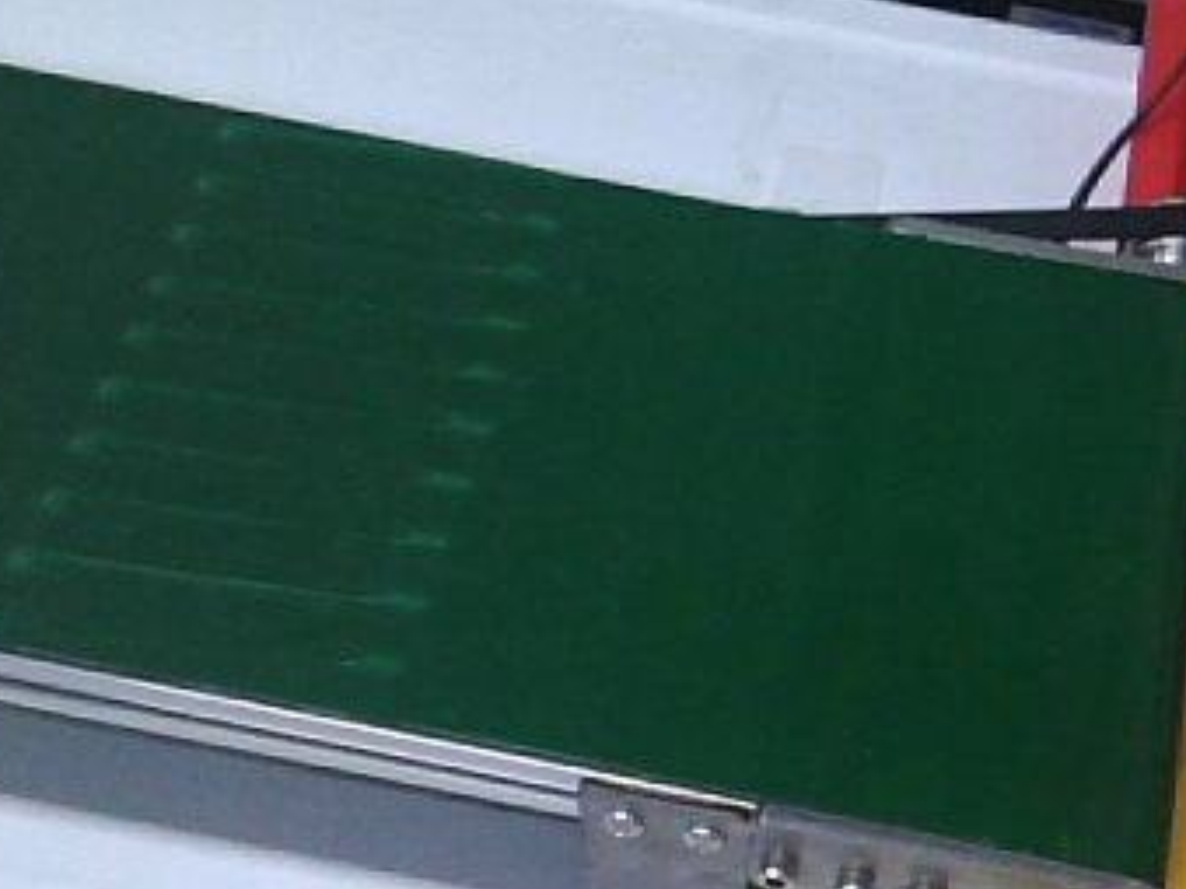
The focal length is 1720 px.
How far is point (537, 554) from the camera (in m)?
0.34
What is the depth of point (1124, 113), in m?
0.52
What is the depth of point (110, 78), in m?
0.50
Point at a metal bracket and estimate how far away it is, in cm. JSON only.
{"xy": [666, 848], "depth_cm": 33.5}
